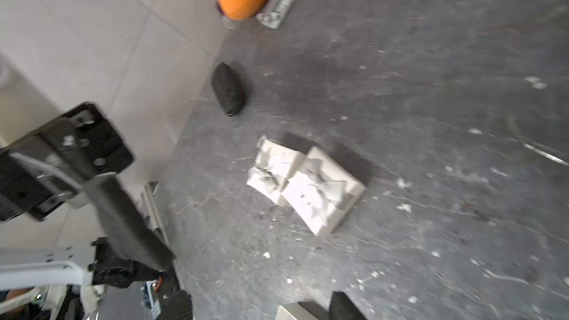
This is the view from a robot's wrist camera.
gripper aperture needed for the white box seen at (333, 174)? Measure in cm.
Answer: Just about 7.5 centimetres.
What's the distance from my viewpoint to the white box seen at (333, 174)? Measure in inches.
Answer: Looks like 10.6 inches.
